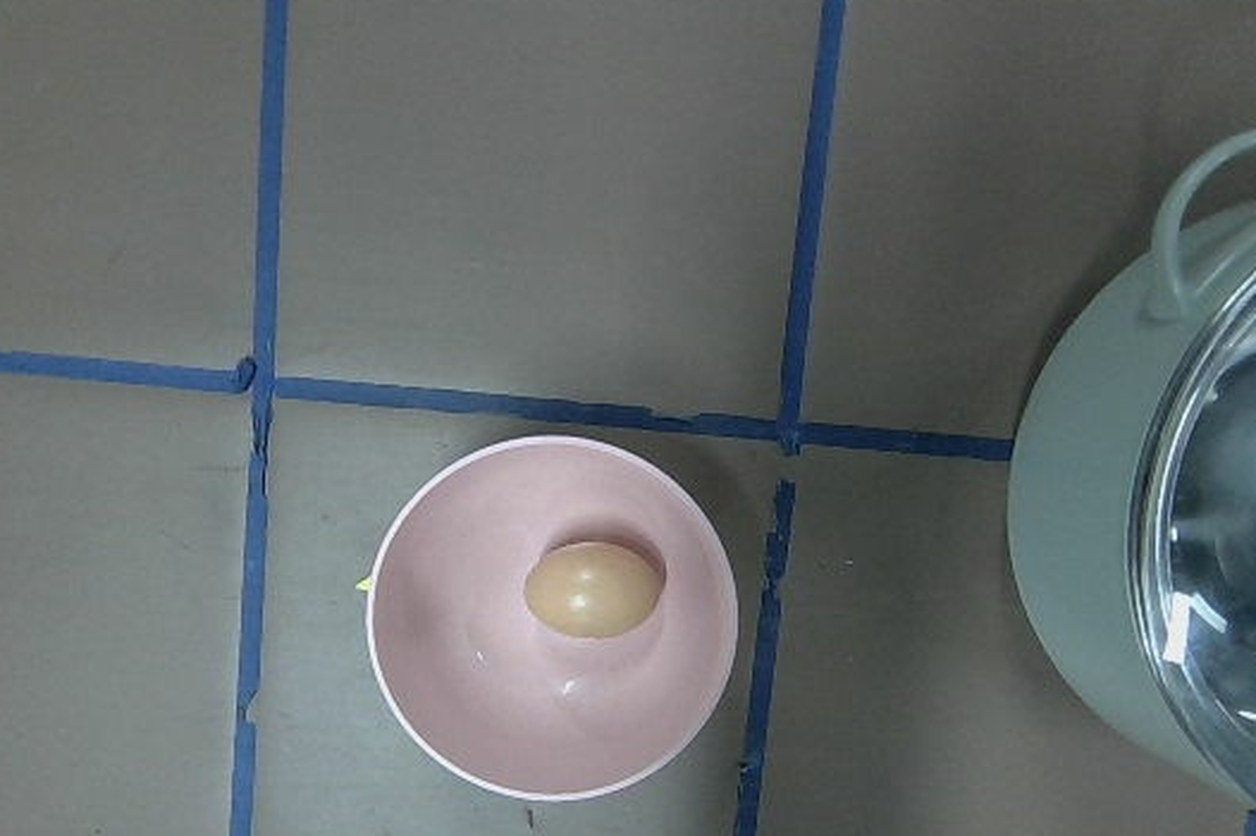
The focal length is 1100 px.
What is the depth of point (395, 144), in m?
0.480
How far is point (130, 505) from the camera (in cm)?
50.6
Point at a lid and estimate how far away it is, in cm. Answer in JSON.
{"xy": [1240, 536], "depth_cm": 45.9}
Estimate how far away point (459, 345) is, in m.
0.493
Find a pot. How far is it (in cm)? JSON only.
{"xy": [1183, 443], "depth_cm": 36.9}
